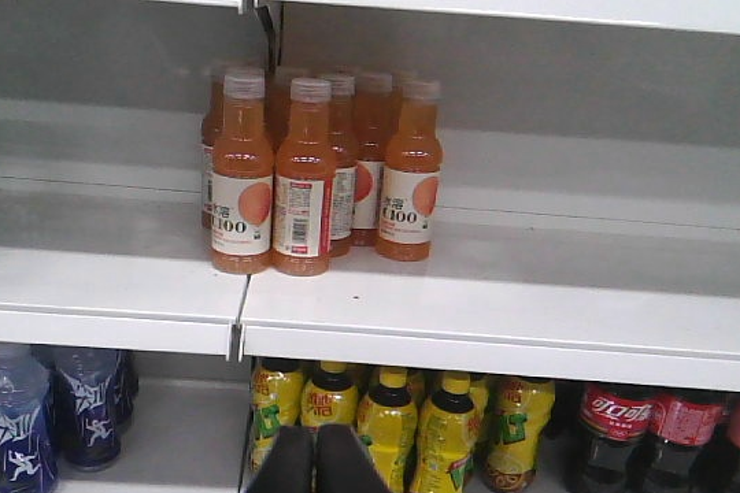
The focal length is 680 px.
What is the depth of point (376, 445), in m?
0.761
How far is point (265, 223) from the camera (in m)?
0.708
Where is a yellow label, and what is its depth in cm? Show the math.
Pixel: (446, 436)
Opposite edges: (419, 451), (467, 461)
Size in the image = √((467 − 419)² + (461 − 451)²) = 49 px
True size ≈ 5.4 cm
Depth = focal length × true size / size in the image = 680 × 5.4 / 49 = 74.9 cm
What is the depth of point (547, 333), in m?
0.644
